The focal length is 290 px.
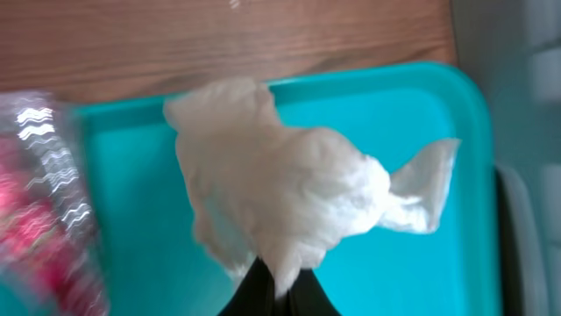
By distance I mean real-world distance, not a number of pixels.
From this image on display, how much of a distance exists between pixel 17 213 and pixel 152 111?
0.251 ft

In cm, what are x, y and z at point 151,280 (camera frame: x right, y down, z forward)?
(-8.0, 7.5, 17.4)

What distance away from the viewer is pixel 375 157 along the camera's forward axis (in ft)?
0.649

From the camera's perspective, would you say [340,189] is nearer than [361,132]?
Yes

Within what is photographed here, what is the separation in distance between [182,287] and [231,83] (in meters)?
0.129

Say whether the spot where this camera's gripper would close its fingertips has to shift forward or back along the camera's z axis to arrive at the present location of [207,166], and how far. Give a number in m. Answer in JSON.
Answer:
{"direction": "forward", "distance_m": 0.033}

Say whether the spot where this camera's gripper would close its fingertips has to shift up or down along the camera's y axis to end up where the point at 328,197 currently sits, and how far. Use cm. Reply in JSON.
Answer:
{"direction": "up", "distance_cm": 2.0}

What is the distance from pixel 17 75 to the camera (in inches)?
5.97

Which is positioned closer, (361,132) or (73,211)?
(73,211)

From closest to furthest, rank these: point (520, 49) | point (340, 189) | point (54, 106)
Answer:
point (340, 189)
point (54, 106)
point (520, 49)

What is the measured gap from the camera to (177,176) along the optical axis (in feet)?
0.563

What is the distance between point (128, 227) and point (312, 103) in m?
0.137

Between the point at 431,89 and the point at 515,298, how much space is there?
0.167 metres

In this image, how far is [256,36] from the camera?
177 mm

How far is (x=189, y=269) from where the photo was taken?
17.8 cm

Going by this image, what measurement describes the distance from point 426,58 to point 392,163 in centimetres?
8.0

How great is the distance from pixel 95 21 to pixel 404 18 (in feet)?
0.647

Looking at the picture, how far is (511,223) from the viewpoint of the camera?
0.654 ft

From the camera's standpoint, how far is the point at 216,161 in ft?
0.410

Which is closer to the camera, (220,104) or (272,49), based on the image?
(220,104)

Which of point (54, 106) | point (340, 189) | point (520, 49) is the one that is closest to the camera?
point (340, 189)

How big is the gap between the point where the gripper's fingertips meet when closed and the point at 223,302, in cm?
11.2

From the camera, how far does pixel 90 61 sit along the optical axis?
0.159 metres

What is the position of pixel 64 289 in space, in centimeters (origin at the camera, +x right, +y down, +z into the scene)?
(-10.8, 6.5, 14.0)

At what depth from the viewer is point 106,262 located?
0.168 meters

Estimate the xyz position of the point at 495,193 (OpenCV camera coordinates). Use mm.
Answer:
(155, 25, 204)

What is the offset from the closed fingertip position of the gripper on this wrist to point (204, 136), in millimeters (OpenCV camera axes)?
(-35, -44, 40)
